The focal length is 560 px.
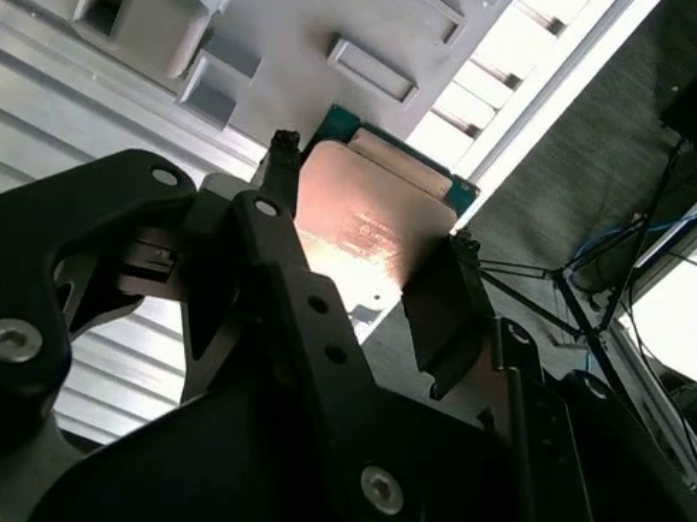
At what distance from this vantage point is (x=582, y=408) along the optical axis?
0.354 feet

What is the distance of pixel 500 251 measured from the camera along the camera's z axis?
146.7cm

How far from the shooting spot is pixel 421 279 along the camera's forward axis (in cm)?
15.2

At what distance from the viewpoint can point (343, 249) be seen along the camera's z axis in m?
0.149

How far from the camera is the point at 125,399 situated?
528 millimetres

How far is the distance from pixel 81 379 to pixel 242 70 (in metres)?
0.351

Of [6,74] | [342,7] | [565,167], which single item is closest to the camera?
[342,7]

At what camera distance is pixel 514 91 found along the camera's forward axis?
0.368m

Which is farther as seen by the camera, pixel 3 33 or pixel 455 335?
pixel 3 33

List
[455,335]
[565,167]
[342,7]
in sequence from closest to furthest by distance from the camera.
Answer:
1. [455,335]
2. [342,7]
3. [565,167]

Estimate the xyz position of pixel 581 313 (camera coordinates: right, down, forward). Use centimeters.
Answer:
(48.8, 11.0, 120.2)

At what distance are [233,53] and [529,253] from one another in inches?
49.89

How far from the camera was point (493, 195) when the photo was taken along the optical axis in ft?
4.502

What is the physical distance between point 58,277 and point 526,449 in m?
0.073

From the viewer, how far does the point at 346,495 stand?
2.36 inches

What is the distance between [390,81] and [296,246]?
0.269m

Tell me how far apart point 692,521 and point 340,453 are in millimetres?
61

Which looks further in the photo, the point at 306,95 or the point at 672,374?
the point at 672,374

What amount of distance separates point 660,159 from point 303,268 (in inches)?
56.55

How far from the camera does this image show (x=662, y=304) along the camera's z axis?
1.387m

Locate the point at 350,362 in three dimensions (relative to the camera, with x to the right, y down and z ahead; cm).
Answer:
(0.0, 1.4, 7.9)

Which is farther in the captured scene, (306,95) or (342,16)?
(306,95)

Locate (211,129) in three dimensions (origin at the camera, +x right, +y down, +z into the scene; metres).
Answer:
(-0.093, -0.090, 0.378)
